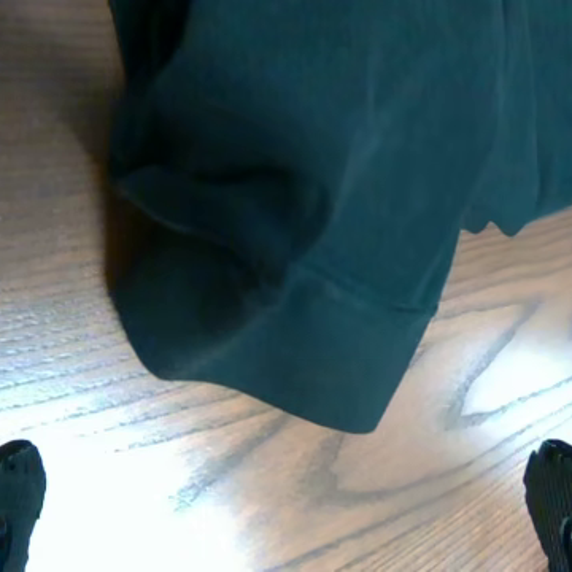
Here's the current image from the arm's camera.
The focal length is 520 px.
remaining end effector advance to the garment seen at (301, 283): 0.096 m
